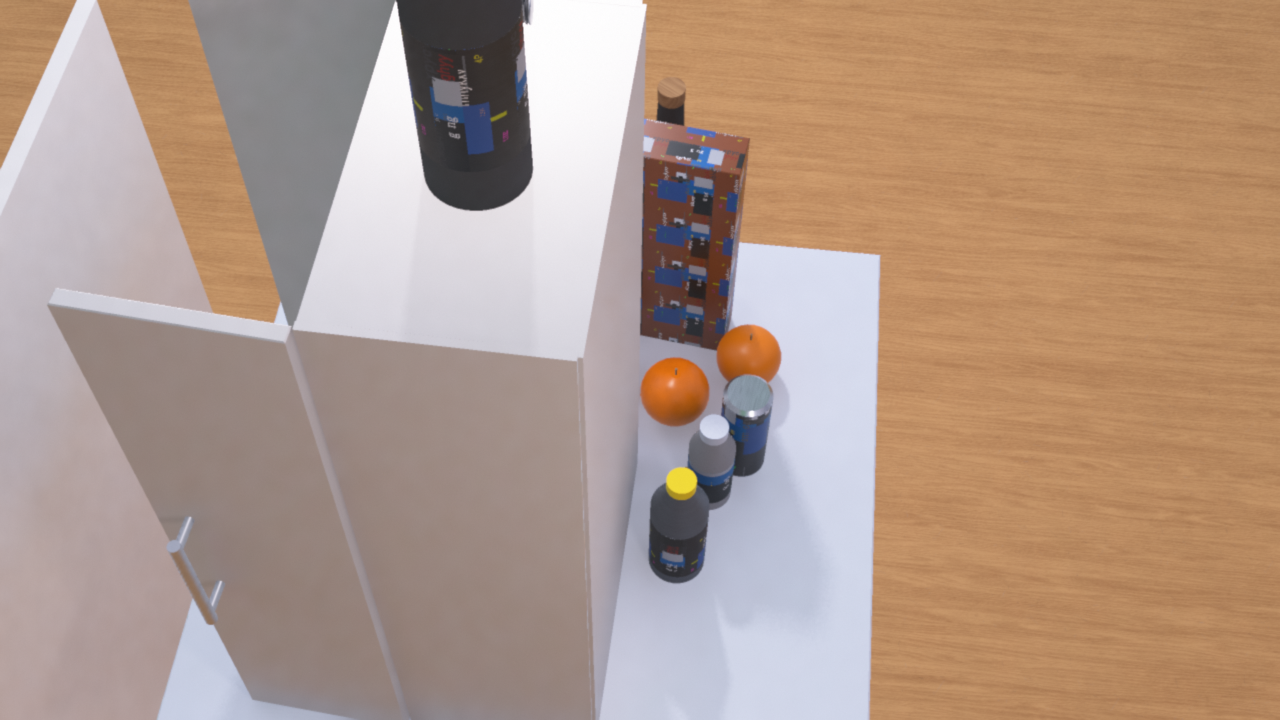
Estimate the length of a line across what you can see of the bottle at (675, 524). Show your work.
True size ~ 5.7 cm
Opposite edges: (650, 524), (707, 526)
Apparent size = sqrt((707 - 650)**2 + (526 - 524)**2) = 57 px
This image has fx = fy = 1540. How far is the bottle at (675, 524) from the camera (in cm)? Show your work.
Distance = focal length * true size / apparent size = 1540 * 5.7 / 57 = 154.0 cm
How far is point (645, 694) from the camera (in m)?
1.565
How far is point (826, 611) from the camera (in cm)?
161.9
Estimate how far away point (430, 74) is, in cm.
94.2
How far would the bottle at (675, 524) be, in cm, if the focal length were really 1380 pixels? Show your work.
Distance = focal length * true size / apparent size = 1380 * 5.7 / 57 = 138.0 cm
